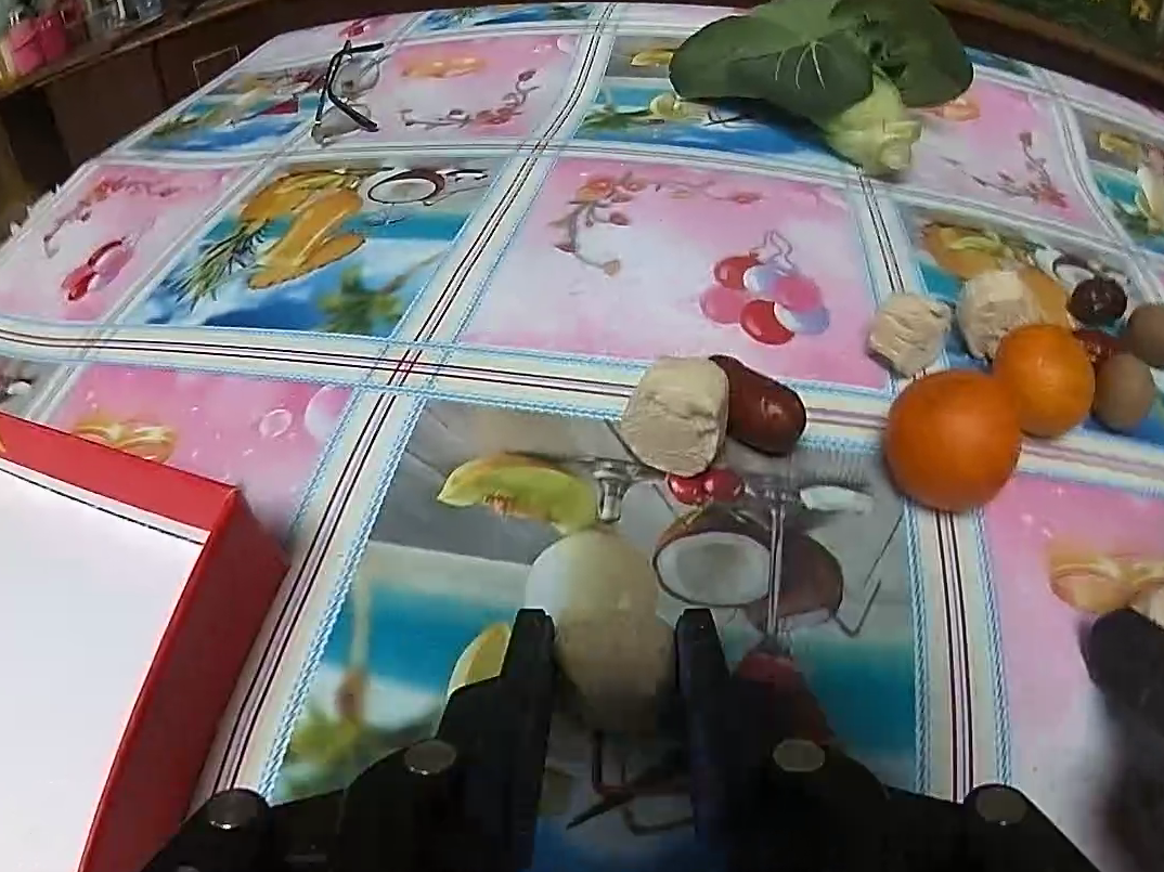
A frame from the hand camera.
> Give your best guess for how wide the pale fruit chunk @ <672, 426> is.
2.1 centimetres
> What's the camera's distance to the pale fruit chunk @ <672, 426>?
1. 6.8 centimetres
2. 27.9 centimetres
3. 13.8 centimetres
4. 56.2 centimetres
3.
